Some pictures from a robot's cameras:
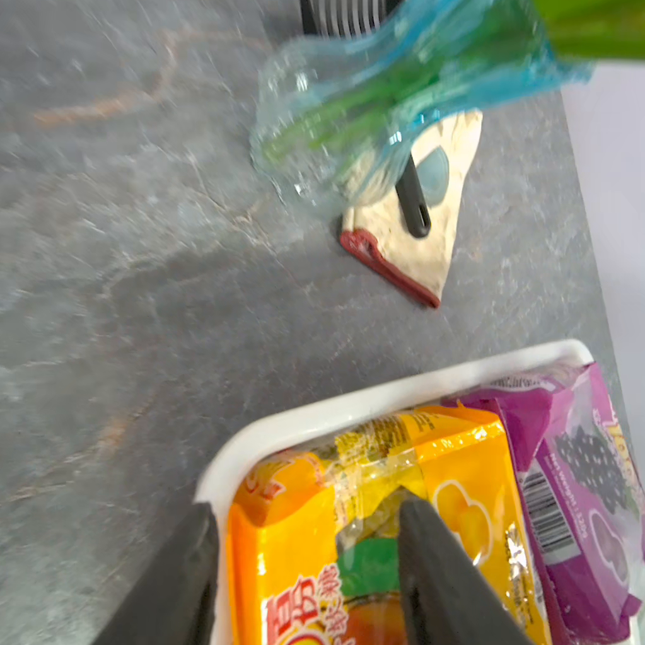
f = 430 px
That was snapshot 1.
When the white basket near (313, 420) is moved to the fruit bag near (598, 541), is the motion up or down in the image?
down

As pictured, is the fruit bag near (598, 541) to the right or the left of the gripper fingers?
right

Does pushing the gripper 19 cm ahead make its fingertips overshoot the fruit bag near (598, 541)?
yes

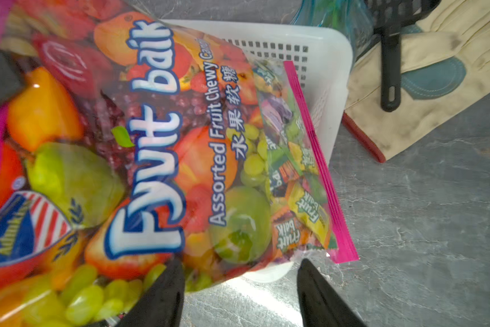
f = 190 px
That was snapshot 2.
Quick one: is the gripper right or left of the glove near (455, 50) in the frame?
left

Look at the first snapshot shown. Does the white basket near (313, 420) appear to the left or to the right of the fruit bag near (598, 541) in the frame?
left

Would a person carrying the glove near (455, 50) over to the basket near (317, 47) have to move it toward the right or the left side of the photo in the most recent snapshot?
left

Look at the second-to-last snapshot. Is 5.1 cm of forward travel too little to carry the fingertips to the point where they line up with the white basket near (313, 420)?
yes

